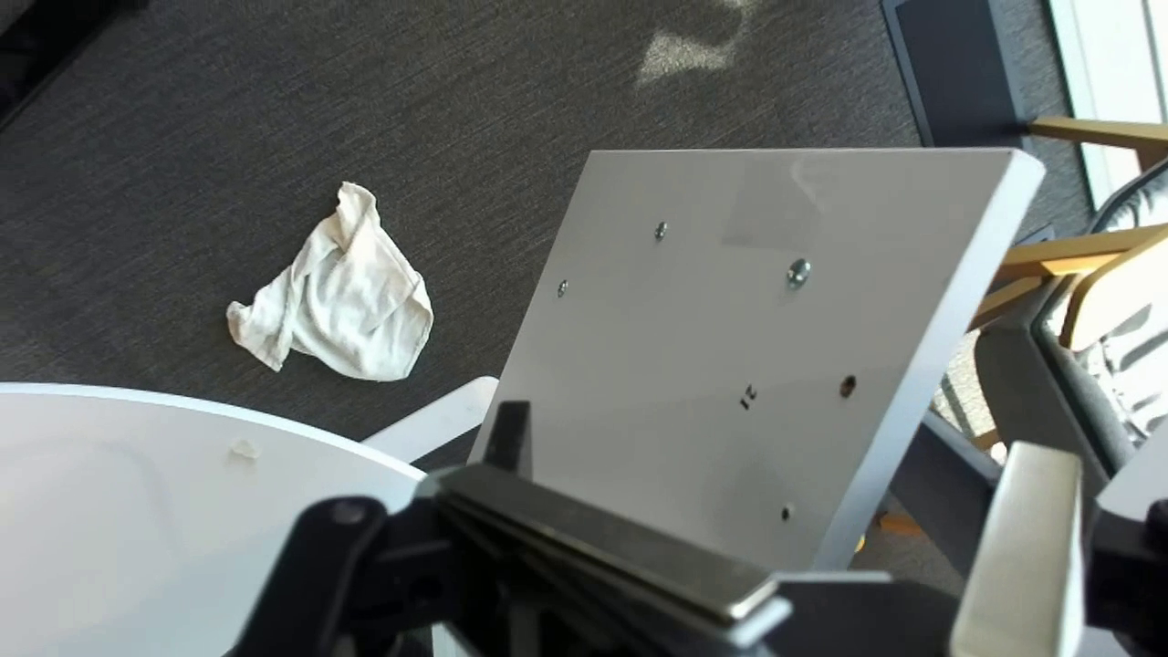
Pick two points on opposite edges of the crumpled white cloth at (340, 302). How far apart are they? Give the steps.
Real size: about 27.2 cm
Edges: (294, 259), (411, 369)
Apparent size = sqrt((411 - 294)^2 + (369 - 259)^2) = 161 px
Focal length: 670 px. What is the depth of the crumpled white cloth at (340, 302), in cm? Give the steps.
Depth = focal length * real size / apparent size = 670 * 27.2 / 161 = 113.2 cm
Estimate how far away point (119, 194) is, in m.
1.050
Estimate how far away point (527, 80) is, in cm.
116.1
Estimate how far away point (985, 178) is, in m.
0.176
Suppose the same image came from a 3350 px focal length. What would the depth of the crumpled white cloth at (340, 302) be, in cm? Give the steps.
Depth = focal length * real size / apparent size = 3350 * 27.2 / 161 = 566.0 cm
